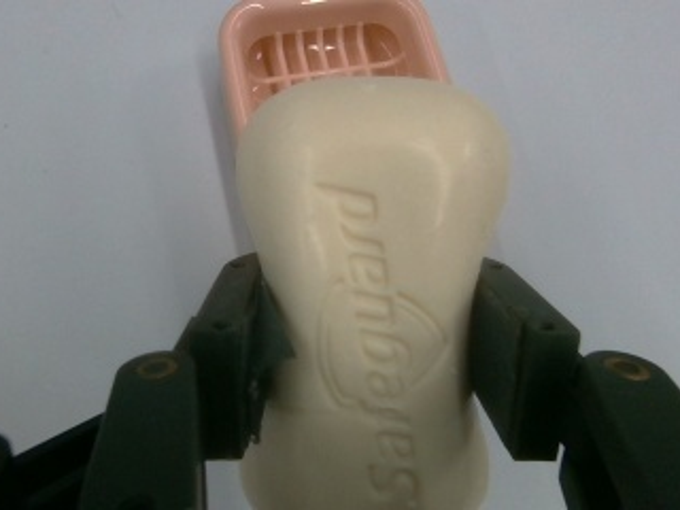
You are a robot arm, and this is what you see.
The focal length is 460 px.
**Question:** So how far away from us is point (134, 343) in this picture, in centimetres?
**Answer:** 17.2

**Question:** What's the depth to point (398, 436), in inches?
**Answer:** 3.2

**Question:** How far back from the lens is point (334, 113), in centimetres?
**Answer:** 8.2

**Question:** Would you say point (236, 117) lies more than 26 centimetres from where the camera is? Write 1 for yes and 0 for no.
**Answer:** 0

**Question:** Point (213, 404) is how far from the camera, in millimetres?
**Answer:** 73

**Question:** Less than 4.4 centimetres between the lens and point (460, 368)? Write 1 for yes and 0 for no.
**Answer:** 0

